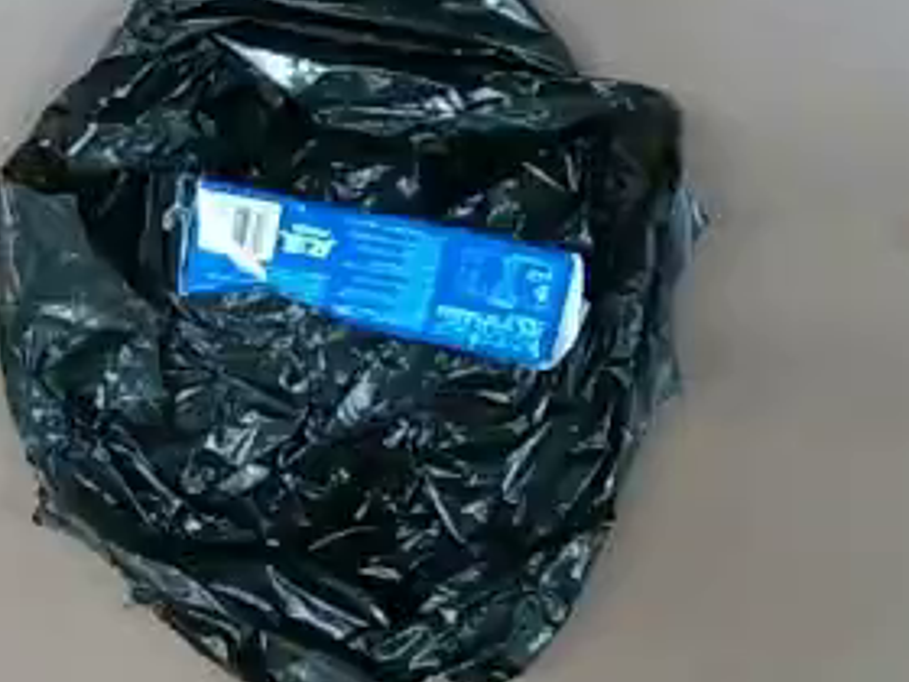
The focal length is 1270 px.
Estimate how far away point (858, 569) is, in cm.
66.9
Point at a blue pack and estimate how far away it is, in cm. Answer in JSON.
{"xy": [485, 293], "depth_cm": 57.5}
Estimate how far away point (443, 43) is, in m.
0.567
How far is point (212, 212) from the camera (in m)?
0.564
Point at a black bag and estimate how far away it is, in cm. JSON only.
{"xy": [355, 511], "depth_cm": 65.7}
